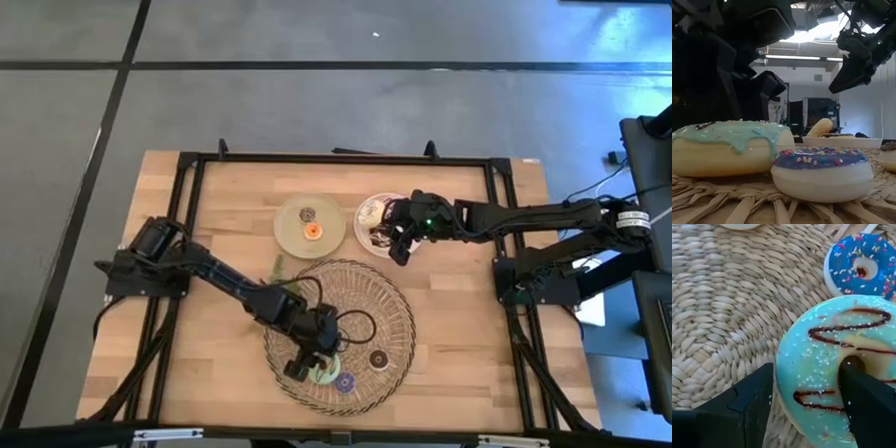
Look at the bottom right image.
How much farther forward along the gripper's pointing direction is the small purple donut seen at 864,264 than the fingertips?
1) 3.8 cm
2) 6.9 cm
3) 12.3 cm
1

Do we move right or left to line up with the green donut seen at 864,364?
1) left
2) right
2

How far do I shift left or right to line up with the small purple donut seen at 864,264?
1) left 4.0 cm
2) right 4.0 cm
2

